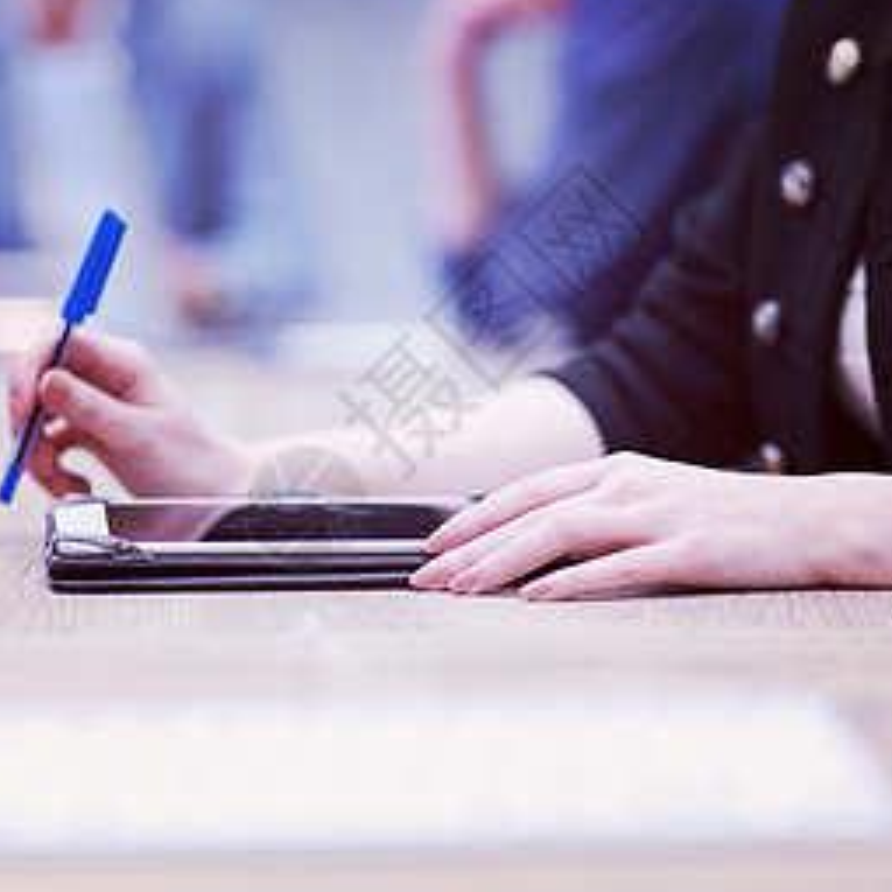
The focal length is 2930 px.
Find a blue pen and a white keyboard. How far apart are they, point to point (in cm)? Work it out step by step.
Blue pen: pixel (71, 320), depth ≈ 115.5 cm
White keyboard: pixel (323, 778), depth ≈ 84.7 cm
Offset across the image ≈ 17.8 cm
Depth offset = 115.5 − 84.7 = 30.8 cm
Total distance = √(offset across the image² + depth offset²) = √(17.8² + 30.8²) = 35.6 cm
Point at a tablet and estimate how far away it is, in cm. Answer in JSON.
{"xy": [239, 543], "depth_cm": 110.8}
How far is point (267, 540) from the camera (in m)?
1.115
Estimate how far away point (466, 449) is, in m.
1.278
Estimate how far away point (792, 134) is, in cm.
130.2
